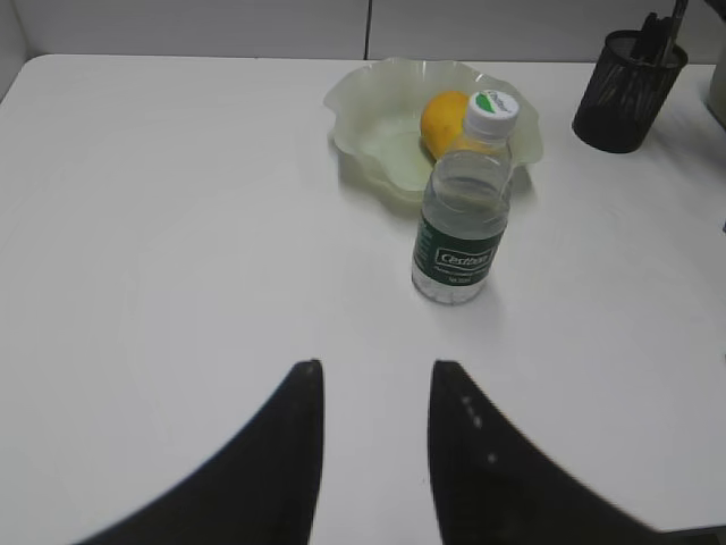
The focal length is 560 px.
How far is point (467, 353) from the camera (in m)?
0.42
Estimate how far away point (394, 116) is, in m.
0.60
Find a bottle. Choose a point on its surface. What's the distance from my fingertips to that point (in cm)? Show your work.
Where the fingertips would meet: pixel (373, 399), depth ≈ 12.0 cm
Bottle: pixel (465, 210), depth ≈ 37.5 cm
Ahead = object depth - fingertip depth = 37.5 - 12.0 = 25.5 cm
Right of the fingertips ≈ 6.7 cm
Down from the fingertips ≈ -5.9 cm
Total distance = sqrt(ahead^2 + right^2 + down^2) = sqrt(25.5^2 + 6.7^2 + (-5.9)^2) = 27.0 cm
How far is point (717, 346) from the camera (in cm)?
44.0
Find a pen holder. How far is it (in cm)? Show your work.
Position in the image: (629, 87)
Opposite edges: (591, 78), (660, 106)
Apparent size = sqrt((660 - 591)^2 + (106 - 78)^2) = 74 px
Actual size ≈ 7.4 cm
Depth = focal length * actual size / apparent size = 560 * 7.4 / 74 = 56.0 cm
